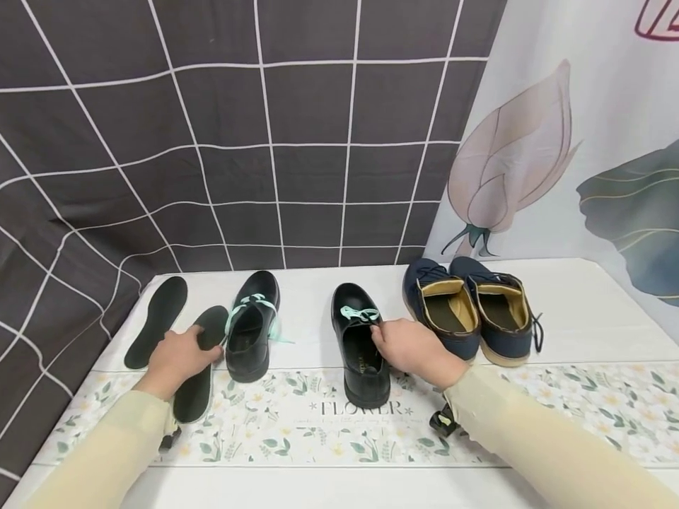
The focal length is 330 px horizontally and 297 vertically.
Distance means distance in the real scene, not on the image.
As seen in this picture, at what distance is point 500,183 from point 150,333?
0.72 meters

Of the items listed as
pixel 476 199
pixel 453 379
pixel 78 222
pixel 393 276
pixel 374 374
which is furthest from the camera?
pixel 393 276

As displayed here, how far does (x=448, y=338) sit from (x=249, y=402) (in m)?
0.34

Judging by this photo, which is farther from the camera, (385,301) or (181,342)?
(385,301)

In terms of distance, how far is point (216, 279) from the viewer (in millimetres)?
731

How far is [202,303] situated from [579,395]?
0.67 m

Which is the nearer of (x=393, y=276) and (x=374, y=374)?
(x=374, y=374)

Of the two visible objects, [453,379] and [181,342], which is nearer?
[453,379]

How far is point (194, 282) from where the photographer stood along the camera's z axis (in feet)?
2.36

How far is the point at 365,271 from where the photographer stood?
752mm

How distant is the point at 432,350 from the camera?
1.537 ft

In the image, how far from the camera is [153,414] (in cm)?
40.0

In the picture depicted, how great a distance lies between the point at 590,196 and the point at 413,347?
473 millimetres

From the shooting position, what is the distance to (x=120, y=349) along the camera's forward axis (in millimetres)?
581

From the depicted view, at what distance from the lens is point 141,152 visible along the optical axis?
480 mm

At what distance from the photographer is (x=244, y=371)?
0.54 m

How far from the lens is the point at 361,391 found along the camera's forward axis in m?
0.49

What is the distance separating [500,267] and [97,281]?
793 mm

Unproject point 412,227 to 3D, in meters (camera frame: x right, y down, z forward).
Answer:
(0.146, -0.061, 0.686)

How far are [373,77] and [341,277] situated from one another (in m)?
0.43

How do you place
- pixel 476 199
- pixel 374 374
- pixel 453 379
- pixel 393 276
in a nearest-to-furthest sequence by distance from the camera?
pixel 453 379, pixel 374 374, pixel 476 199, pixel 393 276

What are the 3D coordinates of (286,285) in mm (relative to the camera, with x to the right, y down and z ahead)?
(-117, 75, 715)

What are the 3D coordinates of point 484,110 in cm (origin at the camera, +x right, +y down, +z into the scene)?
(21.7, -24.0, 52.2)
